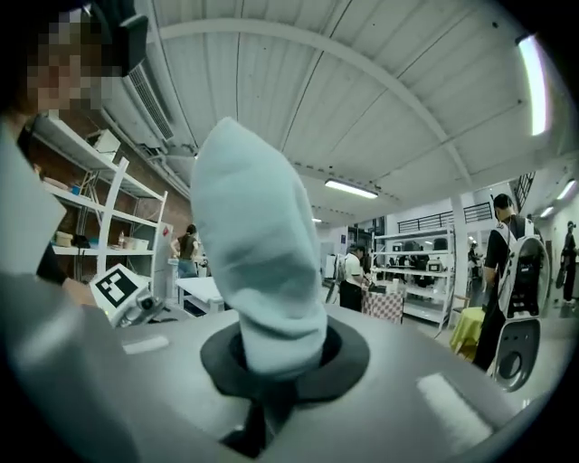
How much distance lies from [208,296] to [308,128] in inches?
90.84

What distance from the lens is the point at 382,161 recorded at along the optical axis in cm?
193.9

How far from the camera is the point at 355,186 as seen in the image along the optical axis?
2346 mm

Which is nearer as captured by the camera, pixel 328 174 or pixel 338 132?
pixel 338 132

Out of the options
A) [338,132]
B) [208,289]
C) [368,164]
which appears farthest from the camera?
[368,164]

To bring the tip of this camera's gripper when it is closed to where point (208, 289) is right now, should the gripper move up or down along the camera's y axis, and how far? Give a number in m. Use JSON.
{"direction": "down", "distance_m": 0.562}

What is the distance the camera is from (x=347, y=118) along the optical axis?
131.9 cm

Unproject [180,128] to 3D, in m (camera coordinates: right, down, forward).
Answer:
(-1.697, -1.609, 1.475)

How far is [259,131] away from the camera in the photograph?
66.63 inches

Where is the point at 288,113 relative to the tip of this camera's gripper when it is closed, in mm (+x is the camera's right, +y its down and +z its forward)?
(-10, -1529, 1276)

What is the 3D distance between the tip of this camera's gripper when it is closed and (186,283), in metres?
1.79

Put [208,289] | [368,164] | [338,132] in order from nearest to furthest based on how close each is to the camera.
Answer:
1. [208,289]
2. [338,132]
3. [368,164]

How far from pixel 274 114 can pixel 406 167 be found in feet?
7.83

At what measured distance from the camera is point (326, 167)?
95.26 inches

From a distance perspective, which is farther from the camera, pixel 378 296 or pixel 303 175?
pixel 303 175

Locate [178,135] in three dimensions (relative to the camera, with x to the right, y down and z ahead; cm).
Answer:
(-182.9, -160.2, 159.3)

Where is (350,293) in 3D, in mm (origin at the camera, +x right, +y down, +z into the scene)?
(937, 944, 1890)

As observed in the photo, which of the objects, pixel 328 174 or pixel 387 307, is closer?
pixel 387 307

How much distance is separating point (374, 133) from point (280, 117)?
4.164ft

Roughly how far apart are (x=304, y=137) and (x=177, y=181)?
2749 millimetres

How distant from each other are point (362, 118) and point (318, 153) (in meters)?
0.89

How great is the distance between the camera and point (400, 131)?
1270mm

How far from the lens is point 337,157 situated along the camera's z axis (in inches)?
82.65

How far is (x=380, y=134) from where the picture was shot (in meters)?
1.43

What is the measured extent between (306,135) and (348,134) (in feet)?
1.97

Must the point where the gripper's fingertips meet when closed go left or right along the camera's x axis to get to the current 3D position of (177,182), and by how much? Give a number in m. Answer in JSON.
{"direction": "left", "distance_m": 2.498}

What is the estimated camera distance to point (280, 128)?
1640 mm
